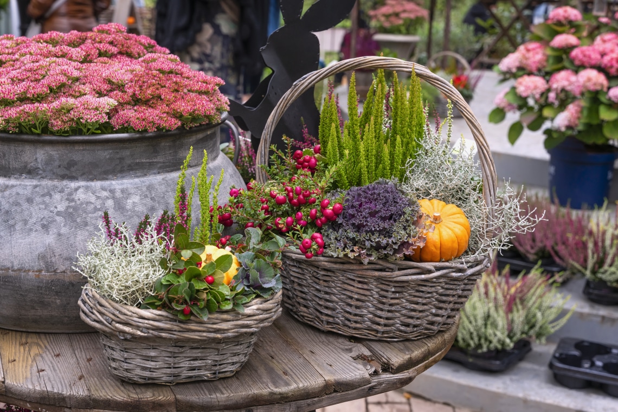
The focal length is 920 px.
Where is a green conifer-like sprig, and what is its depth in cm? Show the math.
Position in the image: (203, 203)
Opposite edges: (204, 150), (204, 244)
Size in pixels = 244 - 150 = 94 px
True size ≈ 13.3 cm
Depth = focal length × true size / size in pixels = 920 × 13.3 / 94 = 130.2 cm
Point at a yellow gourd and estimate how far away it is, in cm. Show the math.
Position in the image: (443, 232)
Opposite edges: (438, 261), (448, 204)
Size in pixels = √((448 - 438)² + (261 - 204)²) = 58 px
True size ≈ 8.9 cm
Depth = focal length × true size / size in pixels = 920 × 8.9 / 58 = 141.2 cm
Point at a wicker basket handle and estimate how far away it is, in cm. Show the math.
Position in the image: (397, 67)
Opposite edges: (283, 95), (482, 130)
Size in pixels = √((482 - 283)² + (130 - 95)²) = 202 px
True size ≈ 32.8 cm
Depth = focal length × true size / size in pixels = 920 × 32.8 / 202 = 149.4 cm
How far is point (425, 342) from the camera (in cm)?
145.0
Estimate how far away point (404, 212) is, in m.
1.384
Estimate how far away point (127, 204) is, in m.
1.395
